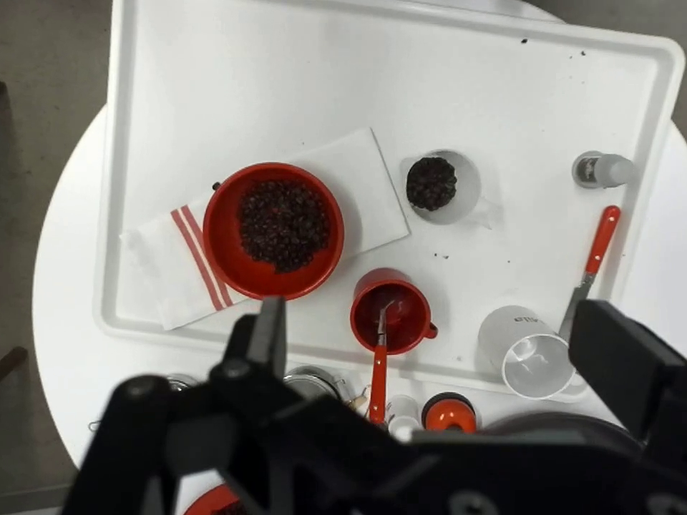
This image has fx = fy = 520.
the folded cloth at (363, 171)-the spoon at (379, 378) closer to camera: the spoon
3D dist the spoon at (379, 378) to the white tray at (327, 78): 35.1cm
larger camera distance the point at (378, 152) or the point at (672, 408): the point at (378, 152)
